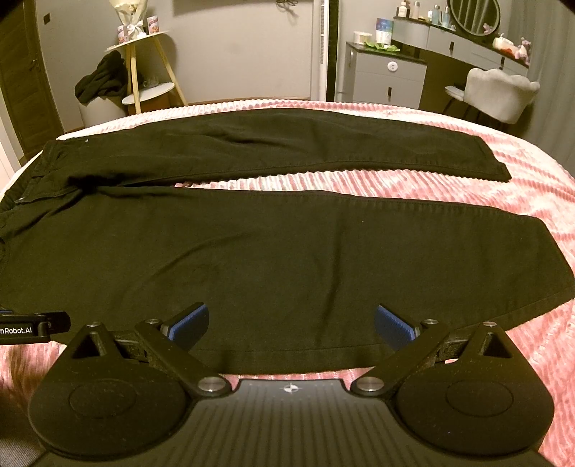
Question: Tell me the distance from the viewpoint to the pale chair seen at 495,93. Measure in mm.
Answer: It's 919 mm away.

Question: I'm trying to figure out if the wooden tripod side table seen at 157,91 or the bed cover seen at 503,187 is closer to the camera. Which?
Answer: Looks like the bed cover.

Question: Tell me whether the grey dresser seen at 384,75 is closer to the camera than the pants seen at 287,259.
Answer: Nope

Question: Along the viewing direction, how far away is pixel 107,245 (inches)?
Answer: Looks like 10.0 in.

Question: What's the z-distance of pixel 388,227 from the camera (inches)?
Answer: Close to 10.5 in.

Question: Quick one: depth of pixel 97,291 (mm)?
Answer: The camera is 212 mm from pixel 97,291.

